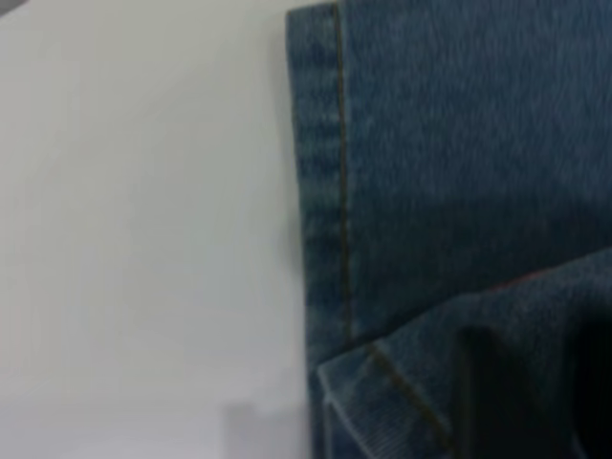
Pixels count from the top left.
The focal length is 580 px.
Is the spot at x=349, y=142 at a shallower depth than the spot at x=572, y=357? Answer yes or no.
no
Where in the image do you see a stitched hem, and how far from the camera (in cm)? Answer "N/A" if you can't see it.
x=324, y=190, 14.7 cm
Tell me the distance from the viewpoint to the spot at x=448, y=200. (Unit: cm)
about 14.7 cm
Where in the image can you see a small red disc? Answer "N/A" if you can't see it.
N/A
